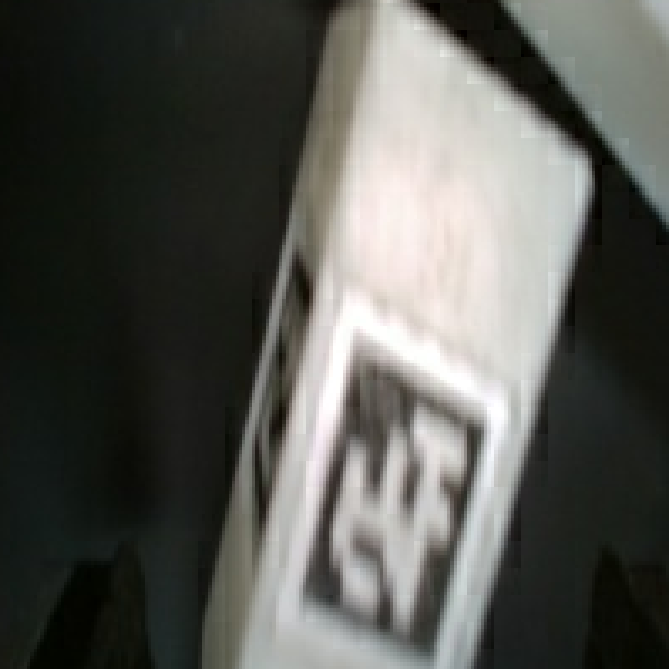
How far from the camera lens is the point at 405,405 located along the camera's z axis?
2.74 inches

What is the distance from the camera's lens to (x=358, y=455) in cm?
6.9

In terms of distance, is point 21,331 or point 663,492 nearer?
point 21,331

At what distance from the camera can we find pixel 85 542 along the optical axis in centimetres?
9.8

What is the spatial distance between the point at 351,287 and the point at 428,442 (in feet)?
0.061

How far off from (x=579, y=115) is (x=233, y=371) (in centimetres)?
7.4

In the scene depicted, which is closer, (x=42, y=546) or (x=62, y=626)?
(x=62, y=626)

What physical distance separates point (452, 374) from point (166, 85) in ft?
0.181

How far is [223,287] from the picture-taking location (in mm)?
97

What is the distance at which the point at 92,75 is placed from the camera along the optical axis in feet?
0.287

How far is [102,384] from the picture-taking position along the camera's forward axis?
3.73 inches

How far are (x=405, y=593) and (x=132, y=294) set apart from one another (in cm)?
5.5

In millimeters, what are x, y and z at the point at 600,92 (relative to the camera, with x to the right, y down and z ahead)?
(49, -25, 97)

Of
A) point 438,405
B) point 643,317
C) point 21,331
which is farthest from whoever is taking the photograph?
point 643,317

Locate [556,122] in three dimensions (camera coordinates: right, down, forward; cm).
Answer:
(4.4, -2.4, 10.5)

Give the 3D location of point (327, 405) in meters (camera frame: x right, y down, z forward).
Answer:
(-0.001, 0.005, 0.065)

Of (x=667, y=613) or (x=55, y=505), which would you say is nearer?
(x=667, y=613)

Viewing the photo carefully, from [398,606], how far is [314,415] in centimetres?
2.0

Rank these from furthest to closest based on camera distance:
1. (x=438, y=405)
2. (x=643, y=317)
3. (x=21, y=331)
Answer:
(x=643, y=317)
(x=21, y=331)
(x=438, y=405)

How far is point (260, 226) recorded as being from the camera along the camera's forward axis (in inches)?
3.80

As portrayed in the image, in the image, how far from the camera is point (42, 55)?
8.5 centimetres

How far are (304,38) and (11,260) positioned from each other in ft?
0.175

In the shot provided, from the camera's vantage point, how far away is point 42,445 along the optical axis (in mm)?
94
